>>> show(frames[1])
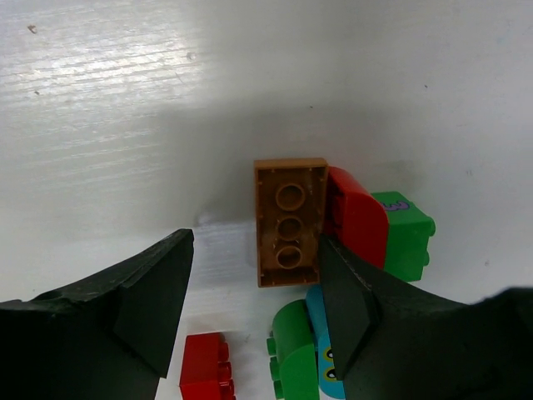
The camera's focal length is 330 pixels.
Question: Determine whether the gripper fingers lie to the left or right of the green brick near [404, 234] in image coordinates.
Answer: Left

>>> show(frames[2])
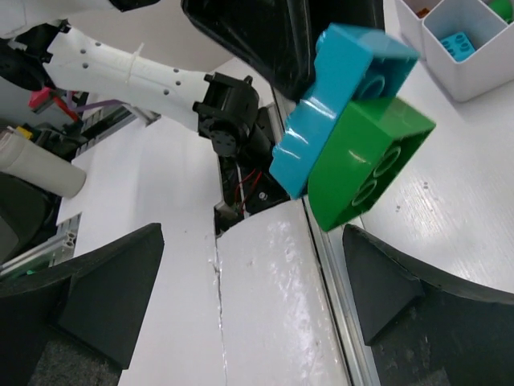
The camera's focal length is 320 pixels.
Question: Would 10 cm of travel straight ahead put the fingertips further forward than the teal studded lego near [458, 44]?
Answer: No

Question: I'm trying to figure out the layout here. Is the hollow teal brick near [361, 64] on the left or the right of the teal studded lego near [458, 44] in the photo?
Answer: Left

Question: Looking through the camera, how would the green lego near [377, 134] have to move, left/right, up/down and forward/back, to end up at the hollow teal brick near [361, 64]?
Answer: 0.5 cm to the left; 2.1 cm up; 0.1 cm back

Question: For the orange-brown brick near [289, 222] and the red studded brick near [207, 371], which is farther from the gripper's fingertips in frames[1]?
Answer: The red studded brick

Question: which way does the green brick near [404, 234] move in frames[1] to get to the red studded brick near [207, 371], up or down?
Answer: Down

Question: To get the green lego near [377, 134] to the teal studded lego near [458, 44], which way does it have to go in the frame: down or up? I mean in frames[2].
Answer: Up

